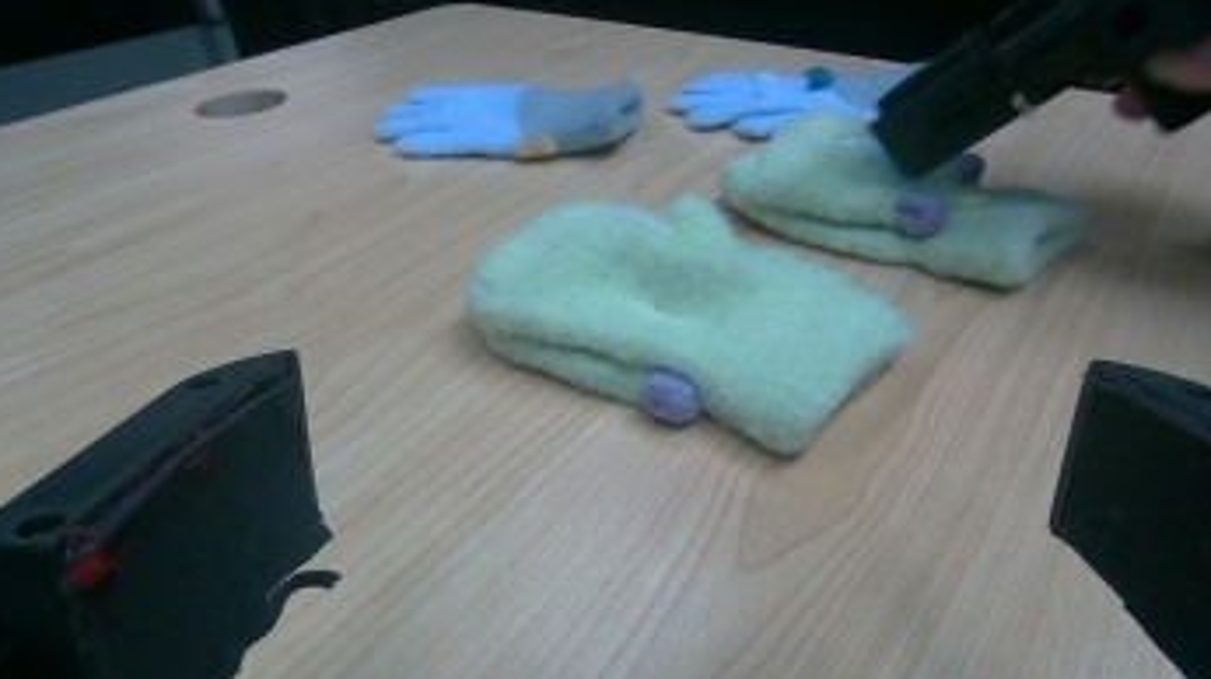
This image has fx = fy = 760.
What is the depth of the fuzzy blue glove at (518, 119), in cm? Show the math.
Real span ~ 12.8 cm
Edge pixels: (379, 122), (638, 118)
Span in pixels = sqrt((638 - 379)**2 + (122 - 118)**2) = 259 px
Distance = focal length * real span / span in pixels = 760 * 12.8 / 259 = 37.6 cm
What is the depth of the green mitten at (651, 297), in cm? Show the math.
Real span ~ 10.5 cm
Edge pixels: (509, 242), (864, 381)
Span in pixels = sqrt((864 - 509)**2 + (381 - 242)**2) = 381 px
Distance = focal length * real span / span in pixels = 760 * 10.5 / 381 = 20.9 cm
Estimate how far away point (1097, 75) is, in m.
0.199
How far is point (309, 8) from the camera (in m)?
1.684
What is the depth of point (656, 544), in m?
0.165
